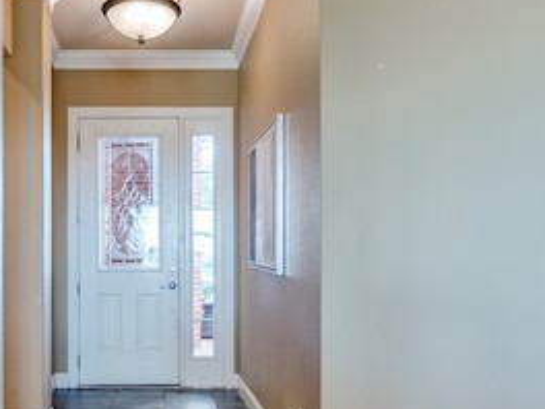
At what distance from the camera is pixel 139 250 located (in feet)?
15.0

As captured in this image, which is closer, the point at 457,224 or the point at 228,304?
the point at 457,224

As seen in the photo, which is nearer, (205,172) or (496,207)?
(496,207)

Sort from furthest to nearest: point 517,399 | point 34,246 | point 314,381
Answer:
point 34,246
point 314,381
point 517,399

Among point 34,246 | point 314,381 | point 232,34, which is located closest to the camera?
point 314,381

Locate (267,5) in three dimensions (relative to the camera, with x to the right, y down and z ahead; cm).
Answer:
(-6, -117, 362)

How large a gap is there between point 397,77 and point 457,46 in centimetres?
21

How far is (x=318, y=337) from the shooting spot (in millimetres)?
2382

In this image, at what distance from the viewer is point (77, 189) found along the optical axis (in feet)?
14.7

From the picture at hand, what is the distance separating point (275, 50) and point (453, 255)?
5.62 ft

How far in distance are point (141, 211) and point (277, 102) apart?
1.78 metres

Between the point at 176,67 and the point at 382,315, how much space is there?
10.5ft

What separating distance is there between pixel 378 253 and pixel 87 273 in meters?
2.91

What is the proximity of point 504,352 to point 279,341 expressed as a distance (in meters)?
1.42

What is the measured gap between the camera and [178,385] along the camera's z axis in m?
4.57

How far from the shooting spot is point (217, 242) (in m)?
4.71

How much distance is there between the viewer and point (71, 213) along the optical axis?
176 inches

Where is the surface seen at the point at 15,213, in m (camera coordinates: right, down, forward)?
(-1.53, 0.05, 3.23)

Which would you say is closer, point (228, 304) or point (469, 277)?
point (469, 277)

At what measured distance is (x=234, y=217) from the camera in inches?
185

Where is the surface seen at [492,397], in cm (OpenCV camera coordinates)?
(70, 64, 204)

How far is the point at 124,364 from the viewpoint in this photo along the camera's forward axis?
177 inches

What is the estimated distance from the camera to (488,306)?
2068mm
